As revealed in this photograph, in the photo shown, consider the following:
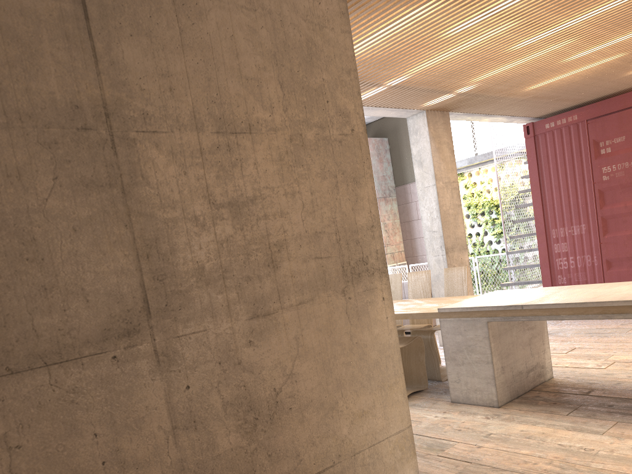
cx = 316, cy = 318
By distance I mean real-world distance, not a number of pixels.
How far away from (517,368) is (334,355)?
2.50m

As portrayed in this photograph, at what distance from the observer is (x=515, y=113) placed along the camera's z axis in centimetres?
847

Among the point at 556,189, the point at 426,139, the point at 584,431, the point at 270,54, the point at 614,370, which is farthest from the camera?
the point at 556,189

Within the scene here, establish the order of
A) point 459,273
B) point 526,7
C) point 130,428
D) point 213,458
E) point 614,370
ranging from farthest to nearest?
point 459,273, point 614,370, point 526,7, point 213,458, point 130,428

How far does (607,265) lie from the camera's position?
28.6ft

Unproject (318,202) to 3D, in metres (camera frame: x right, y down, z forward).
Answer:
(0.01, -0.67, 3.15)

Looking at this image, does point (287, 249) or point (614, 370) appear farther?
point (614, 370)

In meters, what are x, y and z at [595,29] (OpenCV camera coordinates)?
(2.67, -2.76, 5.17)

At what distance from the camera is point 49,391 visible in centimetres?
221

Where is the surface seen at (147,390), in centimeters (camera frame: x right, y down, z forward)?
(-77, 33, 248)

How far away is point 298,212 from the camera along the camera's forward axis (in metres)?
3.06

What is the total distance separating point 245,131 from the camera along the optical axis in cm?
284

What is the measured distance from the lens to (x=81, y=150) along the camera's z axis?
7.59ft

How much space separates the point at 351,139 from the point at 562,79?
197 inches

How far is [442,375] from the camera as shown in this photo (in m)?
6.12

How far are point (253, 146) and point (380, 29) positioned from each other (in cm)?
215

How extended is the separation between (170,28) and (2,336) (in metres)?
1.62

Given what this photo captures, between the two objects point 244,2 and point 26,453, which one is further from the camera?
point 244,2

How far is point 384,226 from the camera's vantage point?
15.2m

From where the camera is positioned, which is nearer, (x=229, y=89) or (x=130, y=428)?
(x=130, y=428)

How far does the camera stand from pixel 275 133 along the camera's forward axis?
2968 mm

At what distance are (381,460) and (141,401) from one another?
1645 millimetres

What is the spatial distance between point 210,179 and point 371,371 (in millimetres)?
1521
